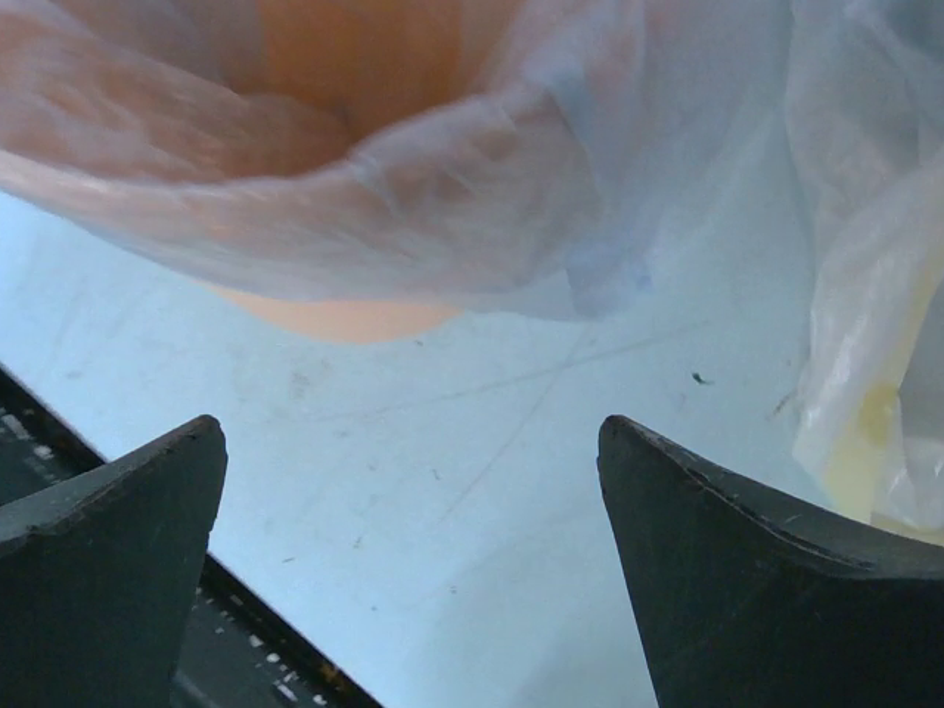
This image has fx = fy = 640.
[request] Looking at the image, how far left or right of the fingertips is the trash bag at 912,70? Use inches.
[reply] Right 9.7 inches
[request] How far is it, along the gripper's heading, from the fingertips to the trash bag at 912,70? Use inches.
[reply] 8.6 inches
